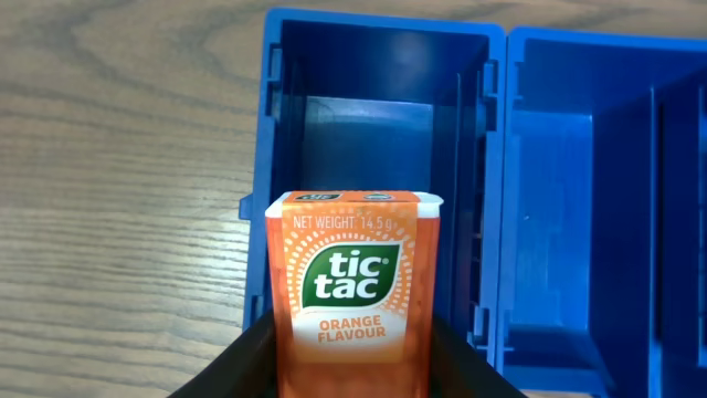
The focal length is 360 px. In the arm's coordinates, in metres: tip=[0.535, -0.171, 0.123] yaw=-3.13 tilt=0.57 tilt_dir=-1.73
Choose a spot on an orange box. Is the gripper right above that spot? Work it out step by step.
Orange box: at (351, 238)
Where the gripper would land: (346, 332)
Offset right in the picture ≈ -0.001 m
Offset up in the picture ≈ 0.025 m
Picture right, in the arm's axes = (cos(yaw), sin(yaw)) = (cos(-3.13), sin(-3.13)) = (-1.000, -0.012)
Picture up, in the arm's axes = (-sin(yaw), cos(yaw)) = (0.012, -1.000)
Move = offset right · picture right + offset up · picture up = -0.001 · (-1.000, -0.012) + 0.025 · (0.012, -1.000) = (0.001, -0.025) m
Target = tip + move = (0.535, -0.171) + (0.001, -0.025) = (0.536, -0.196) m
Length of the move = √(0.001² + (-0.025)²) = 0.025 m
Lined up (within 0.02 m)? 0.025 ≥ 0.02, so no
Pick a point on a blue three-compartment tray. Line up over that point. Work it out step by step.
Blue three-compartment tray: at (538, 123)
Where the gripper would land: (346, 332)
Offset right in the picture ≈ 0.124 m
Offset up in the picture ≈ 0.099 m
Picture right, in the arm's axes = (cos(yaw), sin(yaw)) = (cos(-3.13), sin(-3.13)) = (-1.000, -0.012)
Picture up, in the arm's axes = (-sin(yaw), cos(yaw)) = (0.012, -1.000)
Move = offset right · picture right + offset up · picture up = 0.124 · (-1.000, -0.012) + 0.099 · (0.012, -1.000) = (-0.123, -0.100) m
Target = tip + move = (0.535, -0.171) + (-0.123, -0.100) = (0.412, -0.271) m
Length of the move = √((-0.123)² + (-0.100)²) = 0.159 m
Lined up before the move (within 0.02 m)? 0.159 ≥ 0.02, so no
